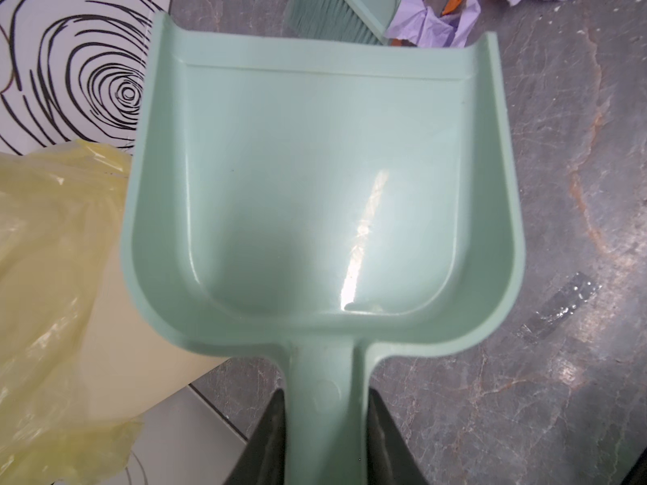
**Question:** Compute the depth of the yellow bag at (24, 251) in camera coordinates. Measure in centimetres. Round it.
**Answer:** 14

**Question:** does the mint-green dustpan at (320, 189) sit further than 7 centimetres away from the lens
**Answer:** yep

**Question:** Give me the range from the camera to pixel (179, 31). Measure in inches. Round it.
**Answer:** 5

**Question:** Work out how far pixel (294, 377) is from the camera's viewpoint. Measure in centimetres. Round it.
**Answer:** 8

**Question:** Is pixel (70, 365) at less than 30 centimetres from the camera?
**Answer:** yep

